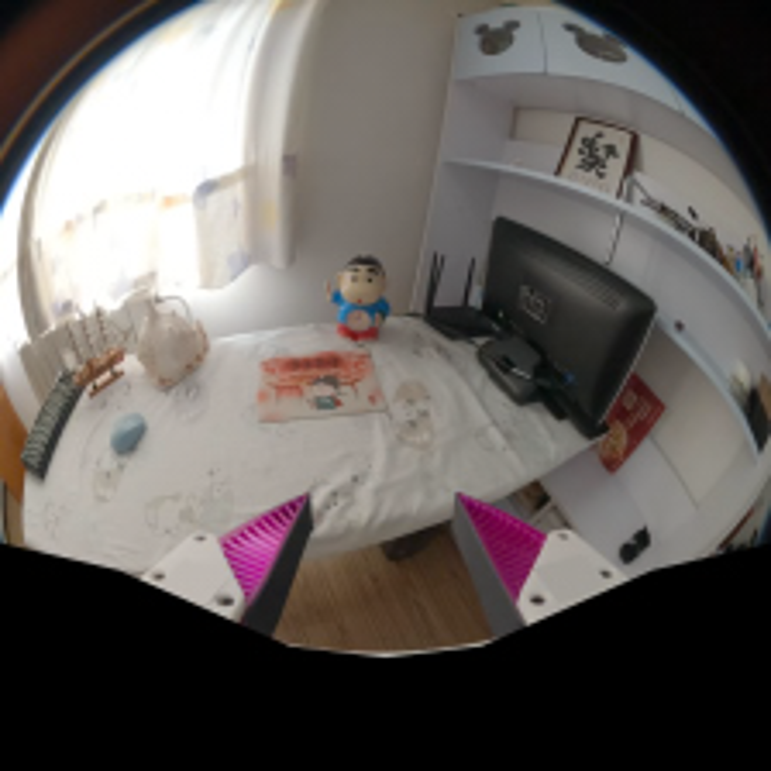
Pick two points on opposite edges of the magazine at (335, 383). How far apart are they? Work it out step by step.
True span ≈ 25.5 cm
Edges: (260, 391), (377, 380)
Apparent span = √((377 - 260)² + (391 - 380)²) = 118 px
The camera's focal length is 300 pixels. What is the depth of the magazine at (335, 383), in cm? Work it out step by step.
Distance from the camera = focal length × true span / apparent span = 300 × 25.5 / 118 = 64.8 cm
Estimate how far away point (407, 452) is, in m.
0.532
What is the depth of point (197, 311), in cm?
84.3
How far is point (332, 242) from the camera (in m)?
0.891
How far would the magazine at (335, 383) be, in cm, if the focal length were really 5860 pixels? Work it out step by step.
Distance from the camera = focal length × true span / apparent span = 5860 × 25.5 / 118 = 1266.4 cm
